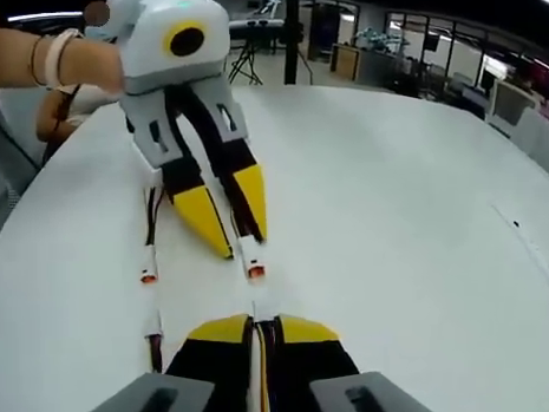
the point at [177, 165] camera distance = 6 in
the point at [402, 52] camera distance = 151 in
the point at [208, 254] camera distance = 6 in
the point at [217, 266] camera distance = 6 in
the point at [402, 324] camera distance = 5 in
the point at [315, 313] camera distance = 5 in
